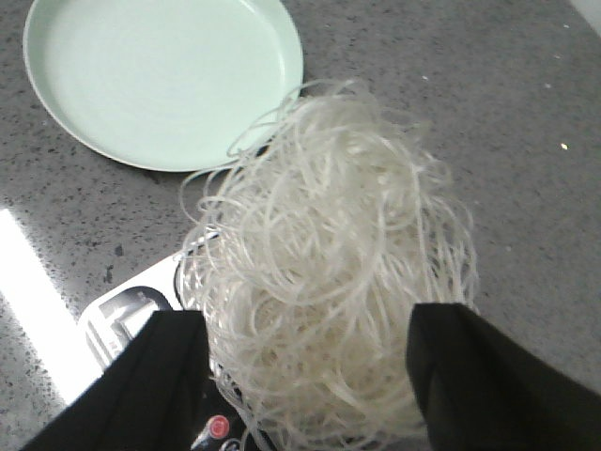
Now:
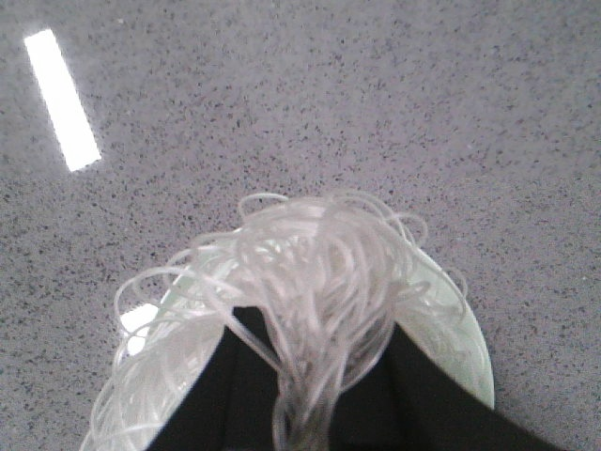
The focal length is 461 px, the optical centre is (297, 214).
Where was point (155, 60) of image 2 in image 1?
out of view
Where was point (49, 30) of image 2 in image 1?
out of view
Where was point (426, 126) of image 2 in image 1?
out of view
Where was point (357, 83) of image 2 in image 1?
out of view
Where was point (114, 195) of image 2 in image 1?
out of view
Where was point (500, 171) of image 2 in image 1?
out of view
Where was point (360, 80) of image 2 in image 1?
out of view
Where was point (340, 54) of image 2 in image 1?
out of view
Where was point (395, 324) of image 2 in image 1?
on the gripper
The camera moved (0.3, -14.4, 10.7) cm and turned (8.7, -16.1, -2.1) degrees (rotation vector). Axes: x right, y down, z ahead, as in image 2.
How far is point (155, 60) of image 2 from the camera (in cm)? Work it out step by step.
In image 1: out of view, so can't triangulate
Depth by eye ≈ 35.9 cm
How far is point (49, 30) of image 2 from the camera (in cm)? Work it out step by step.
In image 1: out of view, so can't triangulate
Depth by eye ≈ 37.3 cm
